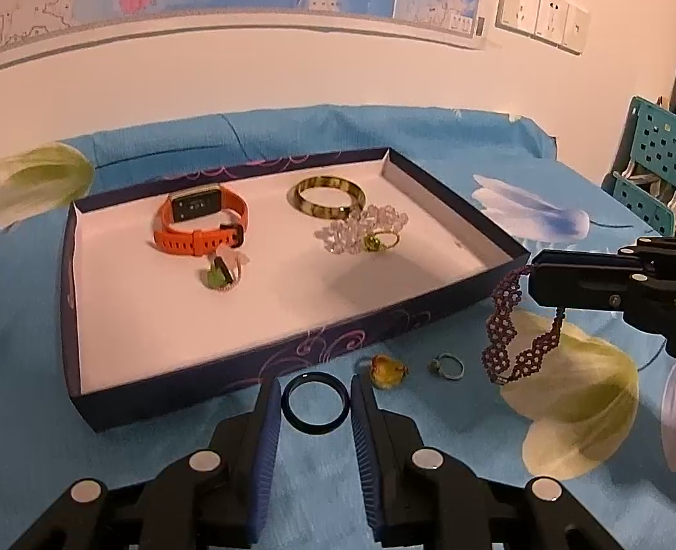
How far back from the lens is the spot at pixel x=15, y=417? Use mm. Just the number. 144
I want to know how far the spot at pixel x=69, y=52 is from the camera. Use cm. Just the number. 26
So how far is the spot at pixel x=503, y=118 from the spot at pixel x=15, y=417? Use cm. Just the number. 67
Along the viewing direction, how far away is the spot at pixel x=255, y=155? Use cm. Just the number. 39
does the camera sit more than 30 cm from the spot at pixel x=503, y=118 Yep.
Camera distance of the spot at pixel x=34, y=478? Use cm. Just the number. 13
